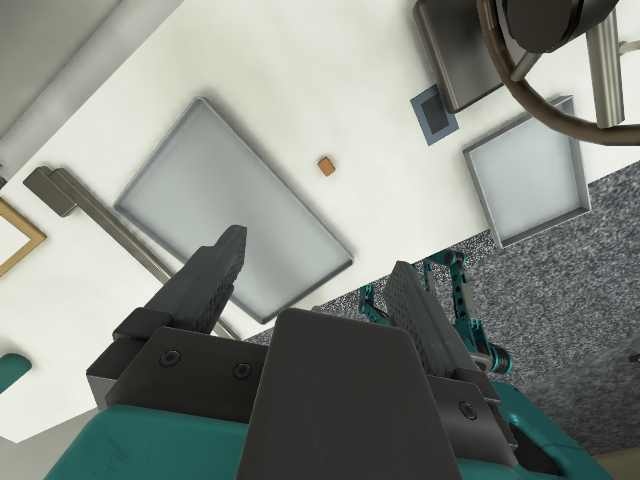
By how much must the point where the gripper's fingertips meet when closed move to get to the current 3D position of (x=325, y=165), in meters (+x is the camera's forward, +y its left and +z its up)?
(0.288, -0.011, 0.150)

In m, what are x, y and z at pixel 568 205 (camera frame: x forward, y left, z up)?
(0.472, -0.480, 0.067)

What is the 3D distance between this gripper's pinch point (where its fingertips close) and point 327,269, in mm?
406

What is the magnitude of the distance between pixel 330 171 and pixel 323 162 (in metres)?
0.021

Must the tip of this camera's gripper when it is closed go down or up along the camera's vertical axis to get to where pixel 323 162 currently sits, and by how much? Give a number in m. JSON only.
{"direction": "up", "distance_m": 0.155}

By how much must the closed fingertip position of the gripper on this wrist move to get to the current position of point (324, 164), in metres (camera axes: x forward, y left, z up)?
(0.287, -0.009, 0.152)

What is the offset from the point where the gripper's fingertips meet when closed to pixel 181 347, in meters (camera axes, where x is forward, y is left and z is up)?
(-0.095, 0.035, -0.014)

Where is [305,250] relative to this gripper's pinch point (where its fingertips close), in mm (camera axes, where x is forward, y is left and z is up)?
(382, 31, -9)

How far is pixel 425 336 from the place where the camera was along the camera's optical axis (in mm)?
103

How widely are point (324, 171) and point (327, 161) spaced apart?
0.061ft

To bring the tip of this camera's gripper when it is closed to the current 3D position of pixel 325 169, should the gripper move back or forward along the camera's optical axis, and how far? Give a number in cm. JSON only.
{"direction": "forward", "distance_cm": 29.1}

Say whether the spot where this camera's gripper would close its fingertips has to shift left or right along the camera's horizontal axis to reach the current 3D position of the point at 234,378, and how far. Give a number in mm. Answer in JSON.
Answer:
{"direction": "left", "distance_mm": 20}

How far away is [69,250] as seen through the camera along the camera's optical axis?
57.1 centimetres

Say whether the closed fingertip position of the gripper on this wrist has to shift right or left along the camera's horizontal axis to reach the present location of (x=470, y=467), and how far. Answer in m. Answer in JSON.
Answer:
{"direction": "right", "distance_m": 0.034}

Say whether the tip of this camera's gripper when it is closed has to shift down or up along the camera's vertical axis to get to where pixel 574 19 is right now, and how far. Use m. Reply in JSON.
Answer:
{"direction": "up", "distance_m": 0.168}

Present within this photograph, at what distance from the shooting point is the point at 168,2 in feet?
2.392

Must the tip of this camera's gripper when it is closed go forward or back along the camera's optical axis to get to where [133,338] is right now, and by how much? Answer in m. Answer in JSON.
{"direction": "back", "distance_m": 0.086}

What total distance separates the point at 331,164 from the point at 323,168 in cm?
1.6

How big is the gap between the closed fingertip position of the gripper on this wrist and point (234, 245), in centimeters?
5.5

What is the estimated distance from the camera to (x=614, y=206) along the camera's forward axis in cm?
131.9
